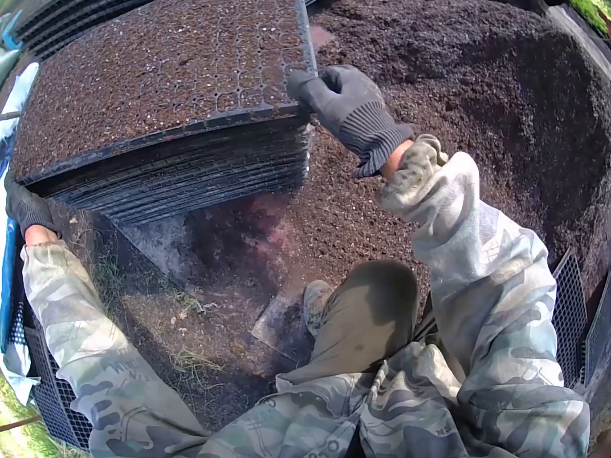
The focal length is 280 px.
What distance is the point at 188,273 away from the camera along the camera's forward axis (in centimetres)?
71.2

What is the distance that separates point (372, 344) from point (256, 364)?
48.6cm

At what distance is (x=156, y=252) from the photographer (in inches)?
28.50

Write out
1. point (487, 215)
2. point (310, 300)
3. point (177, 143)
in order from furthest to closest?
point (310, 300) → point (177, 143) → point (487, 215)

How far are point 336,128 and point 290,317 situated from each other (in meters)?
0.570

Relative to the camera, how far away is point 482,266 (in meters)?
0.193

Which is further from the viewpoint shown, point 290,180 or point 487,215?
point 290,180

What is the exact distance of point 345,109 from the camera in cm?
22.6

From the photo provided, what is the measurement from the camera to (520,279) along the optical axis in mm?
178

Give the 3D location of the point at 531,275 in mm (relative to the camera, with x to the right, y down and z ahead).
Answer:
(192, 43, 173)

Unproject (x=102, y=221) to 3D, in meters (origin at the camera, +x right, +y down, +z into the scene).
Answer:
(-0.670, -0.015, 0.724)

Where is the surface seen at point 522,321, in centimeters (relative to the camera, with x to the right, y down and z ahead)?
(18.3, 8.2, 16.9)

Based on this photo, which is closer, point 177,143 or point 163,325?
point 177,143

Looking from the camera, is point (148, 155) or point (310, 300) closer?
point (148, 155)

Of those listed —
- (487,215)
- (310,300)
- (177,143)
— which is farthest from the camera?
(310,300)

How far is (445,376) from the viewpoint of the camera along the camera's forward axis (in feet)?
1.166

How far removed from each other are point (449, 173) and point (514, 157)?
694 mm

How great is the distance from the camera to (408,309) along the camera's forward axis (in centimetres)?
34.4

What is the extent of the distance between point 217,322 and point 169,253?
238mm

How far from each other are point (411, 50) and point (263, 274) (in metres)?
0.769

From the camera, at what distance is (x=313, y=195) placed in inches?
28.01

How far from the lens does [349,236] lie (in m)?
0.700

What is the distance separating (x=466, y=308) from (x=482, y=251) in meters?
0.074
